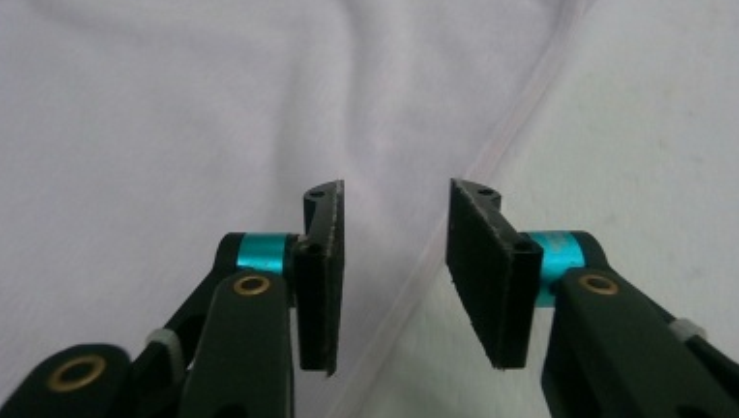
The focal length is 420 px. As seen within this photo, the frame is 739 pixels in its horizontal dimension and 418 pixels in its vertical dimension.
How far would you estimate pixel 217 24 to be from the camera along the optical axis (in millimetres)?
229

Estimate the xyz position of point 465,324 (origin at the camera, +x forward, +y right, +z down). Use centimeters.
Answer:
(12.6, 2.8, 3.4)

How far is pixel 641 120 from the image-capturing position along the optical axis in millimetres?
165

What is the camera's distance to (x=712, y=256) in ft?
0.432

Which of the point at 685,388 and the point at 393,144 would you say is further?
the point at 393,144

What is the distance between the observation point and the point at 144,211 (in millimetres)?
159

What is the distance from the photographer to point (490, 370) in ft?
0.386

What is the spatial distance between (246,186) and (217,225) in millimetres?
19

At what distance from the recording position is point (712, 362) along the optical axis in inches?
2.39

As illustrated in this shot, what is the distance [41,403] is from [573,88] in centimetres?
19.4

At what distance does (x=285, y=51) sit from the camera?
0.687 ft

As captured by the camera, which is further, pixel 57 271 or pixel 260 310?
pixel 57 271

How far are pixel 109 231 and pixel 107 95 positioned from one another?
0.281ft

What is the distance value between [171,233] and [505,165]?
0.414 ft

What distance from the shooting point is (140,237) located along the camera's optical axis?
152mm

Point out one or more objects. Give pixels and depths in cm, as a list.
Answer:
- cloth (523,105): 17.4 cm

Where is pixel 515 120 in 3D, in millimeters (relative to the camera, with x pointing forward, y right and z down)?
(170, 58, -35)

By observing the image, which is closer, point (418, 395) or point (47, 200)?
point (418, 395)
